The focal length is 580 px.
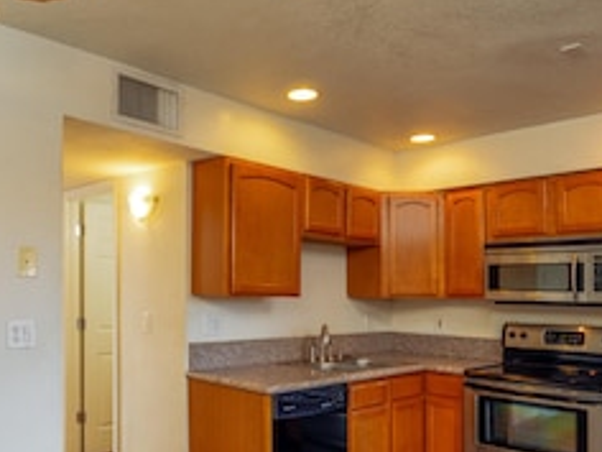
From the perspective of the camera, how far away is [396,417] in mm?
3684

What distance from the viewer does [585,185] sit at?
383 cm

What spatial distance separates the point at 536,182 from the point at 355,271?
1.35 meters

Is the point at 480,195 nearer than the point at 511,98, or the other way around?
the point at 511,98

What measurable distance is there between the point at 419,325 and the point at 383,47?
2525mm

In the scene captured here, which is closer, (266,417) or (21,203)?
(21,203)

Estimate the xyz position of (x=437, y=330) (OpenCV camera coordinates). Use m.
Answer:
(1.02, 0.87, 4.60)

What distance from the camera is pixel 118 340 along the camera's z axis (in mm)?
3773

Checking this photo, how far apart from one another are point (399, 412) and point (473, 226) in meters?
1.41

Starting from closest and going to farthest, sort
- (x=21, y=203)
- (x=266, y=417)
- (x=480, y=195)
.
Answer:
(x=21, y=203), (x=266, y=417), (x=480, y=195)

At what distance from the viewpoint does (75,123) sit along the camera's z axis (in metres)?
2.72

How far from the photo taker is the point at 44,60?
257 cm

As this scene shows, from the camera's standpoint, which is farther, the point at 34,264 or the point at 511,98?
the point at 511,98

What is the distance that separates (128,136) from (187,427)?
1696 millimetres

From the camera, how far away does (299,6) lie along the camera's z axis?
2.42 meters

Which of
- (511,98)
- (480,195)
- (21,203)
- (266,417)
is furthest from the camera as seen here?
(480,195)

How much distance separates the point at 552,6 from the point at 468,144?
1938mm

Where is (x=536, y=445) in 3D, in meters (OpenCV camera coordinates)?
(1.32, 1.30, 3.37)

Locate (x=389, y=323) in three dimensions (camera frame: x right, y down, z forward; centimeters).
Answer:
(68, 85, 482)

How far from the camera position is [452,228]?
434cm

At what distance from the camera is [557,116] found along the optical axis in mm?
3948

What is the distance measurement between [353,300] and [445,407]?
1.12 meters

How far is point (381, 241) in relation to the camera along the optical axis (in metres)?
4.40
